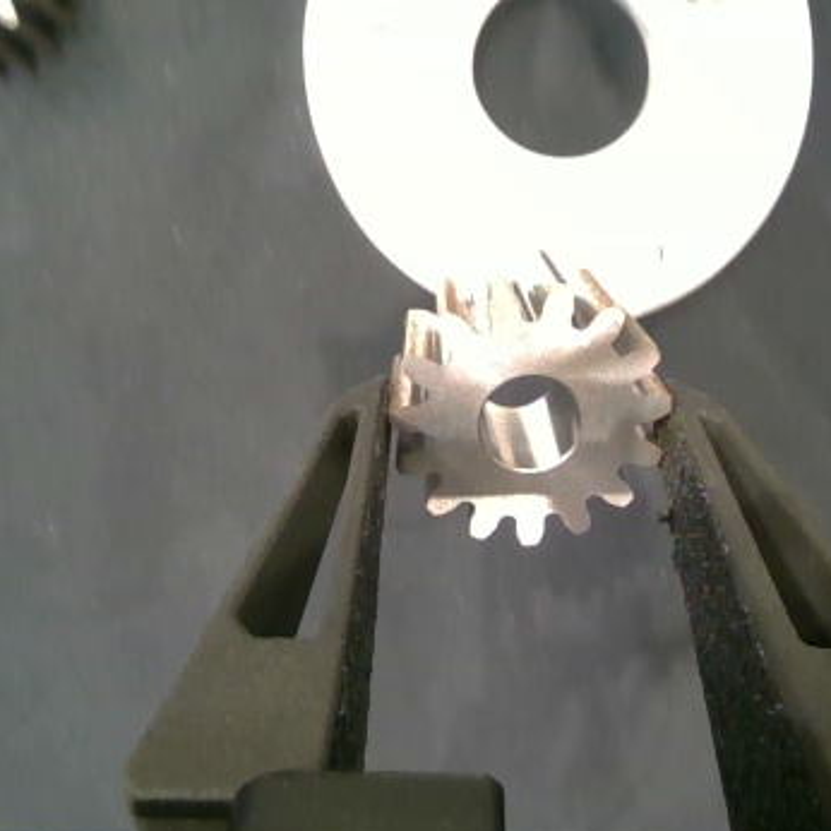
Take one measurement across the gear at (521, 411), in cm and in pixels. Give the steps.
Real span ≈ 3.8 cm
Opposite edges: (398, 422), (668, 398)
Span in the image = √((668 − 398)² + (422 − 398)²) = 271 px
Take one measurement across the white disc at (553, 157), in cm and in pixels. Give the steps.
Real span ≈ 12.8 cm
Opposite edges: (325, 157), (796, 157)
Span in the image = 796 − 325 = 471 px
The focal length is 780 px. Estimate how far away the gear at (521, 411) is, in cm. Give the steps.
Distance = focal length × real span ÷ span in the image = 780 × 3.8 ÷ 271 = 10.9 cm
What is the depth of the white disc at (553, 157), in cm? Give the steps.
Distance = focal length × real span ÷ span in the image = 780 × 12.8 ÷ 471 = 21.2 cm
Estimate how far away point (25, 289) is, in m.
0.211
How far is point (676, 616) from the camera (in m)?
0.239
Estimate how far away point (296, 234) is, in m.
0.214
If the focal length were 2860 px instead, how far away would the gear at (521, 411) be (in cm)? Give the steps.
Distance = focal length × real span ÷ span in the image = 2860 × 3.8 ÷ 271 = 40.1 cm
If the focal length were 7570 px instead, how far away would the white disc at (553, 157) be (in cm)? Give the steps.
Distance = focal length × real span ÷ span in the image = 7570 × 12.8 ÷ 471 = 205.7 cm
